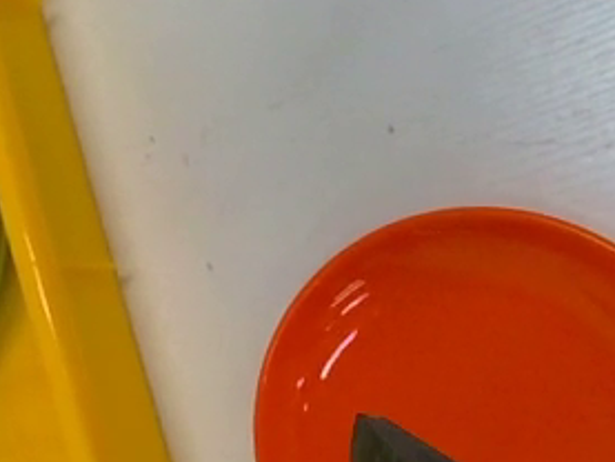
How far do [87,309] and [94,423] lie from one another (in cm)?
5.0

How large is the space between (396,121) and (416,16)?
35mm

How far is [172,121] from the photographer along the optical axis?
0.36 meters

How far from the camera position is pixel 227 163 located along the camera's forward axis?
343 mm

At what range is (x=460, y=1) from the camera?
306 millimetres

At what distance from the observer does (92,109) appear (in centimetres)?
37.5

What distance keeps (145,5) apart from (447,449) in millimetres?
212

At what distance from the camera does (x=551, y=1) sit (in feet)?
0.96

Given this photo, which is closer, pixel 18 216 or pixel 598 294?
pixel 598 294

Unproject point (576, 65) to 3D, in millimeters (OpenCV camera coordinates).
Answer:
(80, -49, 289)

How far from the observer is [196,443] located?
343mm

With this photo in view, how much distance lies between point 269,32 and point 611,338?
0.531 ft

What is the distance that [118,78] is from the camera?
370mm

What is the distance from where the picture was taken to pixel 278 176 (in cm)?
33.3

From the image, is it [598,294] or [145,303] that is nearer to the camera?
[598,294]

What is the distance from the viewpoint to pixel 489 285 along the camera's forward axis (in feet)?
0.94

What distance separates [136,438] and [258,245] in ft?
0.29

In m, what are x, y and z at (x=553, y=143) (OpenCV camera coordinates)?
(0.074, -0.026, 0.290)

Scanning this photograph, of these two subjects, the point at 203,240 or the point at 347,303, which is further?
the point at 203,240

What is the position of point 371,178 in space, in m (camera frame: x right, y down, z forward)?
(0.021, -0.017, 0.316)

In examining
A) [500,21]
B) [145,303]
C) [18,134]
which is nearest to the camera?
[500,21]

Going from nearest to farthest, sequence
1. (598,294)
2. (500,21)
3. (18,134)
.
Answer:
(598,294) < (500,21) < (18,134)

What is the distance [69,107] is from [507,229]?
0.20m
